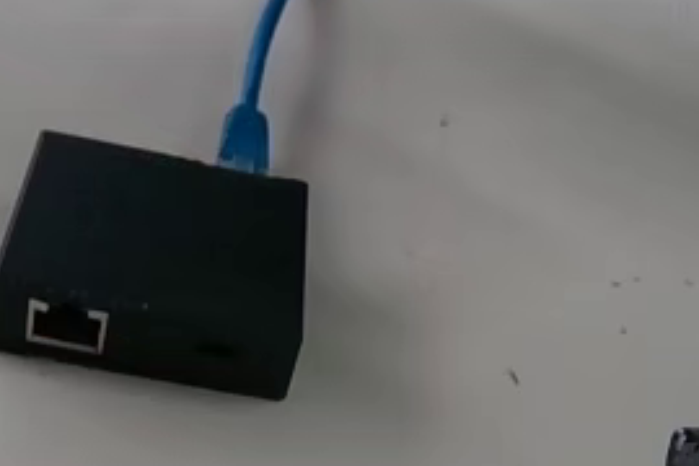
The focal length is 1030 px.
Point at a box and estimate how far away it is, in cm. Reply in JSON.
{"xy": [151, 262], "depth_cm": 18.4}
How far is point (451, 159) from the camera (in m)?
0.251
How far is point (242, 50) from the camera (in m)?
0.265
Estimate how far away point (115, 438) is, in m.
0.178
